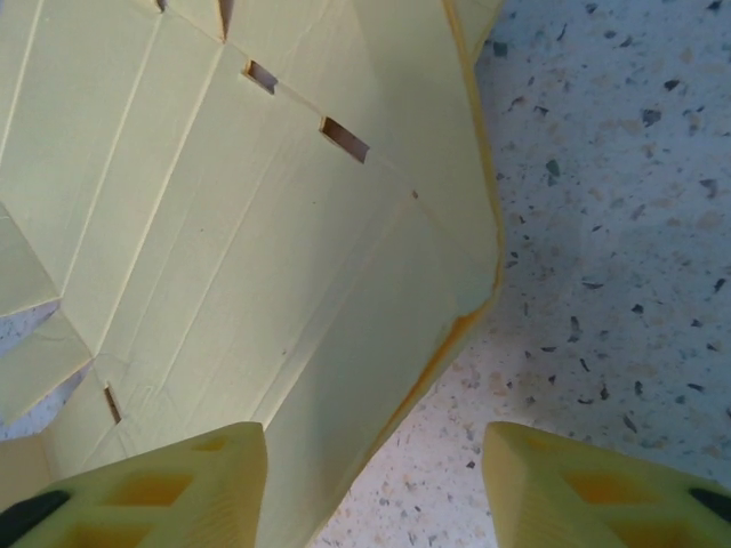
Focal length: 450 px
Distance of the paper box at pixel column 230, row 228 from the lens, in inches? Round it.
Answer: 6 inches
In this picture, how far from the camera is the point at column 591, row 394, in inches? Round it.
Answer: 4 inches
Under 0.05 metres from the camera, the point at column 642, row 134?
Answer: Nope
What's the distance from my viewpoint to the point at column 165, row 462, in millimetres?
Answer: 73 millimetres
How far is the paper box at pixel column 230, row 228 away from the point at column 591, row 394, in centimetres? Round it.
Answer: 12 centimetres
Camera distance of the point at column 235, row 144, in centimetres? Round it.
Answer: 15 centimetres
